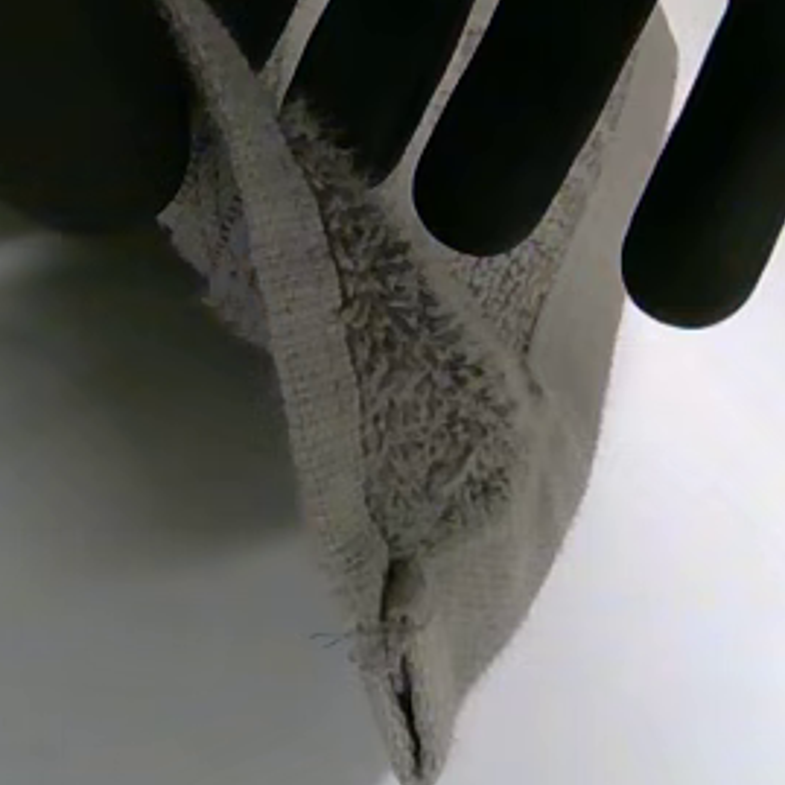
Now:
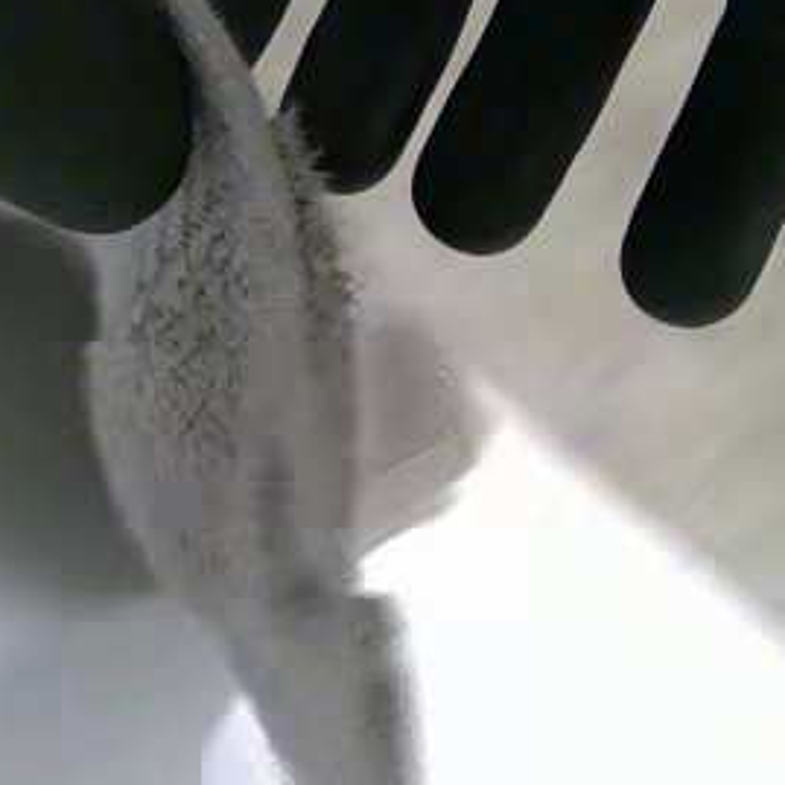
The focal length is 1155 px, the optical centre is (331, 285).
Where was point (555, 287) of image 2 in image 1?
out of view
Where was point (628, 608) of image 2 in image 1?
out of view
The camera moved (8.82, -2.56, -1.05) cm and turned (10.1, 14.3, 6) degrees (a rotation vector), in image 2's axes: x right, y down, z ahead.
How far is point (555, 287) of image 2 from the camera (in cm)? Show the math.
Same point in image 1: out of view, so can't triangulate
Depth ≈ 59.6 cm
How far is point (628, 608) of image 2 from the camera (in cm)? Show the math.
Same point in image 1: out of view, so can't triangulate
Depth ≈ 52.9 cm
